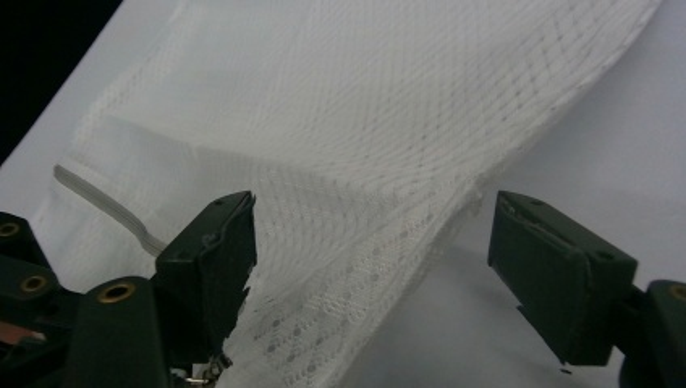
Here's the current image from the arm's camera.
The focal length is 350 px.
The actual distance between the spot at pixel (319, 113) and the spot at pixel (165, 78) is close to 0.18 meters.
The segment joining the spot at pixel (491, 46) and the spot at pixel (552, 55) has a length of 0.03 meters.
The spot at pixel (148, 159) is farther from the camera than the spot at pixel (491, 46) by 0.09 meters.
The camera sees the spot at pixel (138, 269) at a depth of 0.22 meters.
The spot at pixel (552, 55) has a depth from the camera of 0.15 meters.
Between the spot at pixel (138, 269) and the spot at pixel (148, 159), the distance is 0.09 meters.
Looking through the camera, the spot at pixel (319, 113) is about 0.21 meters away.
